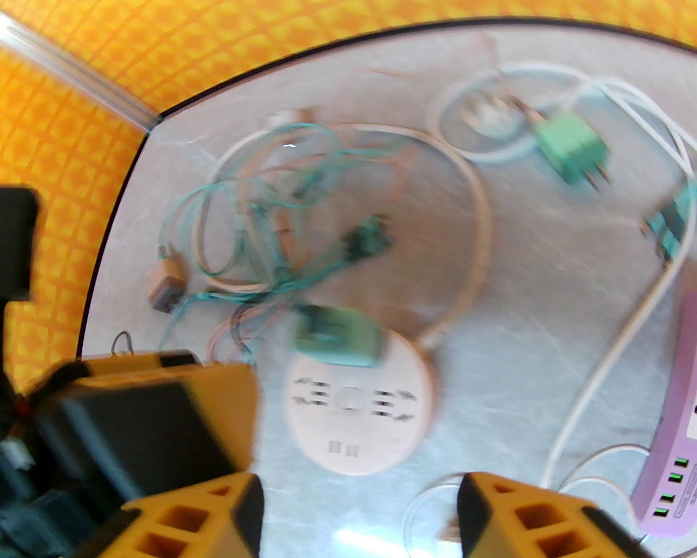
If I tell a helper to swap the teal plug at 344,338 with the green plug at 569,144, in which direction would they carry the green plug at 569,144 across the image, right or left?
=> left
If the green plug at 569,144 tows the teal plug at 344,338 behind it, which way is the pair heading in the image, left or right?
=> right
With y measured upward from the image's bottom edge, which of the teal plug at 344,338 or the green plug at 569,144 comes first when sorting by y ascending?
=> the teal plug
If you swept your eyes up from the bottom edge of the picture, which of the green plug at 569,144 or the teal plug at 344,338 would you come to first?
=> the teal plug
